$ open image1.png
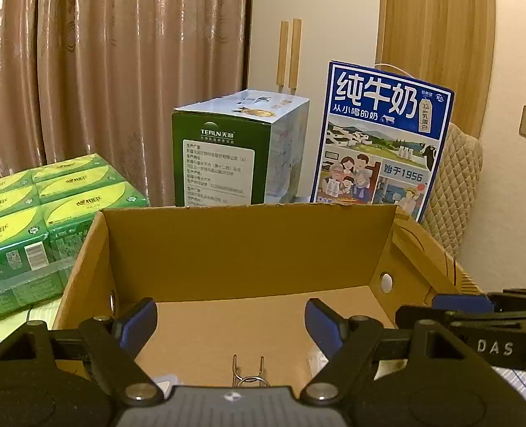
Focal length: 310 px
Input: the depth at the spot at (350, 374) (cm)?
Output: 6.7
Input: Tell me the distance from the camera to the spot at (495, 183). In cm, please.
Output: 75.2
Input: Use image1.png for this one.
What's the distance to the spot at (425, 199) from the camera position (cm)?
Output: 52.3
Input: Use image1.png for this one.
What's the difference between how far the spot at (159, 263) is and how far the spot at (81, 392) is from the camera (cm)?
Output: 25.9
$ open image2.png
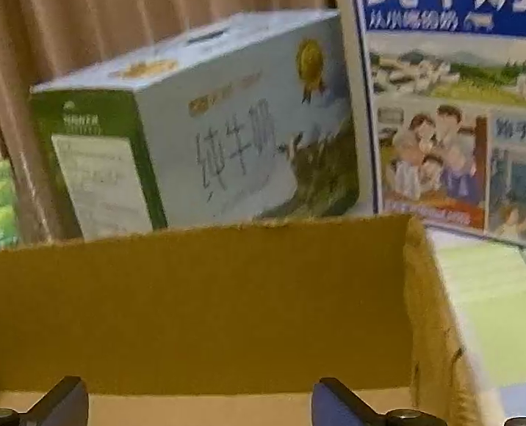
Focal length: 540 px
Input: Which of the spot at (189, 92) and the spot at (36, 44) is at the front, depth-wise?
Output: spot at (189, 92)
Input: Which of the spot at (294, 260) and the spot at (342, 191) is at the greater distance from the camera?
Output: spot at (342, 191)
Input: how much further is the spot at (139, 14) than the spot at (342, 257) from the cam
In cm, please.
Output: 93.5
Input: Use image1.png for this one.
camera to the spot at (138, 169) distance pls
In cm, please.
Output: 126.6
